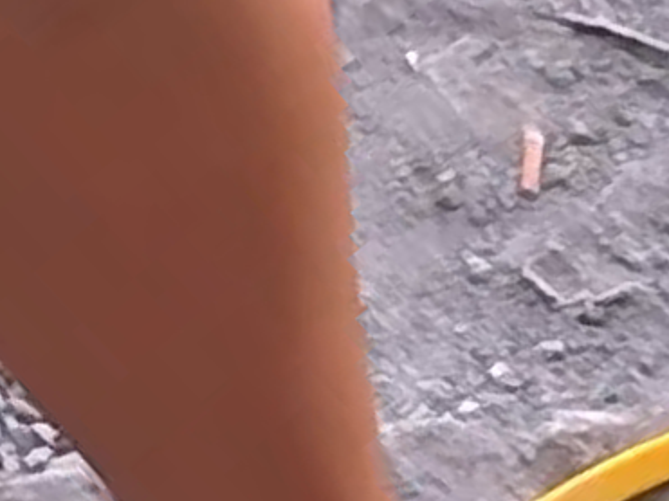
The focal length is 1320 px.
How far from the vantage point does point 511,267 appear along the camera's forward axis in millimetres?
639

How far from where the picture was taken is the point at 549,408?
0.58 metres

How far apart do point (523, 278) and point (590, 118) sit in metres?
0.11

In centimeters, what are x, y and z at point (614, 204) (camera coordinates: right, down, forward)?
(13.4, -2.1, 66.1)

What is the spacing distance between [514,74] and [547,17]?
5.0 cm

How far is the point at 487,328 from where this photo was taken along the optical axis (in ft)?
2.03

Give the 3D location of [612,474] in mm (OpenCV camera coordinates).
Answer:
(114, 93, 557)

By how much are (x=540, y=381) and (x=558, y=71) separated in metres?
0.20

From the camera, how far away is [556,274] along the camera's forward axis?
634mm

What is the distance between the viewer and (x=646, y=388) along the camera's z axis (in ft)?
1.93

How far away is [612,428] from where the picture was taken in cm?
57.1

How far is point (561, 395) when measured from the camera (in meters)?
0.59

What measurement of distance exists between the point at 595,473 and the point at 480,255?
0.432ft

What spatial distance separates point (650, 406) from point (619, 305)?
57mm

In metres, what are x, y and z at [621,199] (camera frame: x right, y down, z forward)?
(0.137, -0.024, 0.664)

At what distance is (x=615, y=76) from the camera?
2.347 feet

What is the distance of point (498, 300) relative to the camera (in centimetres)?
63.0
